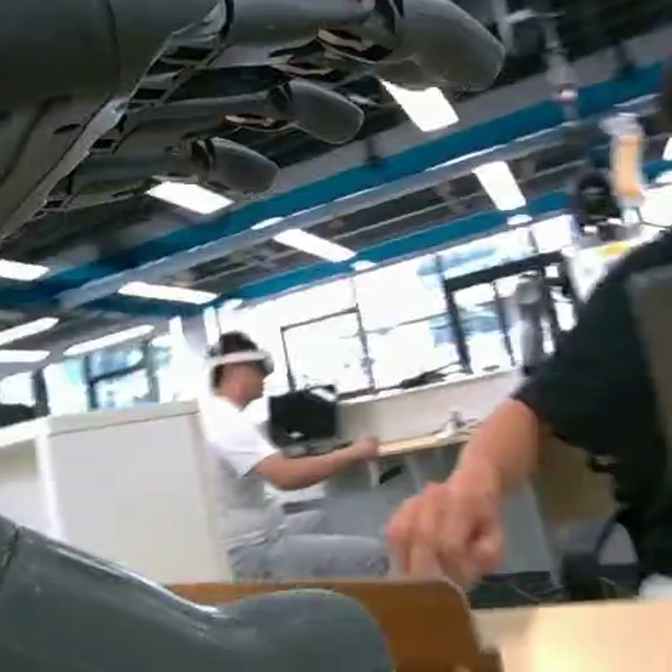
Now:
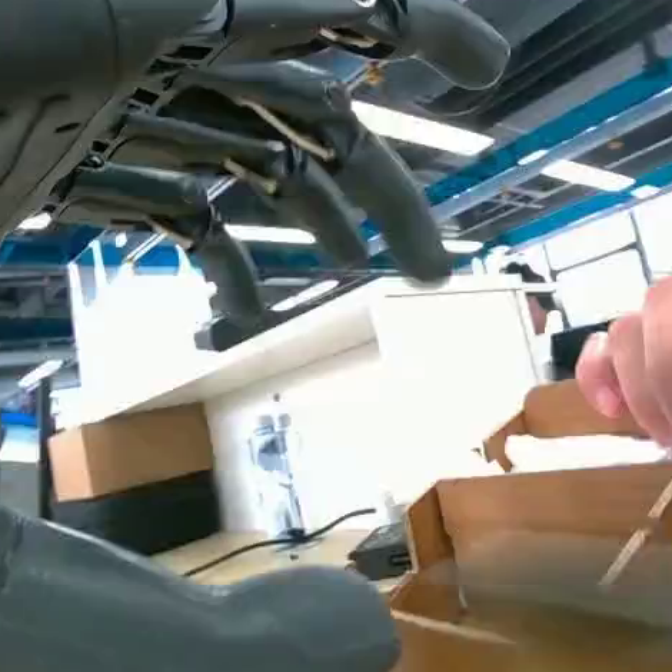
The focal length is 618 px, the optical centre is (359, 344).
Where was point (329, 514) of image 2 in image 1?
out of view
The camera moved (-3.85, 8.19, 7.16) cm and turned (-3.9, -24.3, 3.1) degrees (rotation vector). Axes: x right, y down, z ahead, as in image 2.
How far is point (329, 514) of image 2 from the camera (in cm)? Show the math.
Same point in image 1: out of view, so can't triangulate
Depth by eye ≈ 78.6 cm
